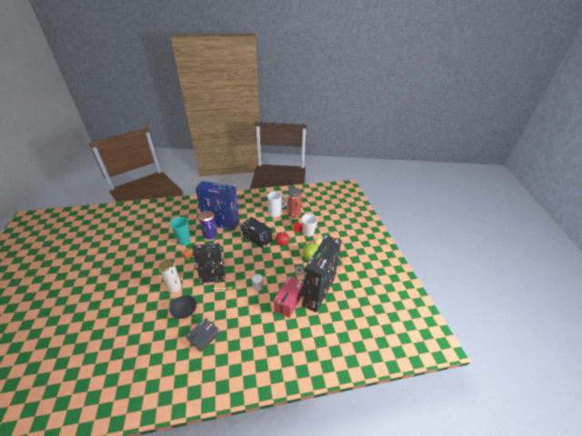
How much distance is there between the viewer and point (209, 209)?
4.465 feet

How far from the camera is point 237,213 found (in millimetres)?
1407

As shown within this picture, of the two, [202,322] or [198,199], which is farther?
[198,199]

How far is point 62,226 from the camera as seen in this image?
140.7 centimetres

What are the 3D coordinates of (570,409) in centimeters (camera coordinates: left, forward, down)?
(-155.7, 168.7, 106.6)

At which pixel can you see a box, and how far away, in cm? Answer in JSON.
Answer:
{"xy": [320, 272], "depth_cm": 95.7}

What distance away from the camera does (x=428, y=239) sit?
105.84 inches

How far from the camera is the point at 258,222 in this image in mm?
1343

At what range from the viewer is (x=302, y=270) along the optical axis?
1221mm

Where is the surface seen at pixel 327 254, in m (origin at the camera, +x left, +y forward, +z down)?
(-0.123, 1.016, 0.123)

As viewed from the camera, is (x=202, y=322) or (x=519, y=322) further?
(x=519, y=322)

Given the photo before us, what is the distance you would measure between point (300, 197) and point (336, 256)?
42.3 centimetres

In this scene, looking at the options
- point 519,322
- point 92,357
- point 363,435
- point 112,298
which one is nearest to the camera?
point 92,357

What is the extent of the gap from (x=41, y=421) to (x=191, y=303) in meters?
0.486

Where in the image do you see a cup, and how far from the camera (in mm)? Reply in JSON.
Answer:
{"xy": [306, 227], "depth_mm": 1350}

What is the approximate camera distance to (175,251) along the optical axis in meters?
1.307

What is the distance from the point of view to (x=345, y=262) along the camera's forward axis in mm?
1282

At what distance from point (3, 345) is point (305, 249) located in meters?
1.064

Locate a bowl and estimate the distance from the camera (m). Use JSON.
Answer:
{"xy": [183, 307], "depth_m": 1.096}

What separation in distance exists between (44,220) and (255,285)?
1104mm

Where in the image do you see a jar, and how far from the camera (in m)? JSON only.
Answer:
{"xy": [295, 203], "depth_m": 1.422}
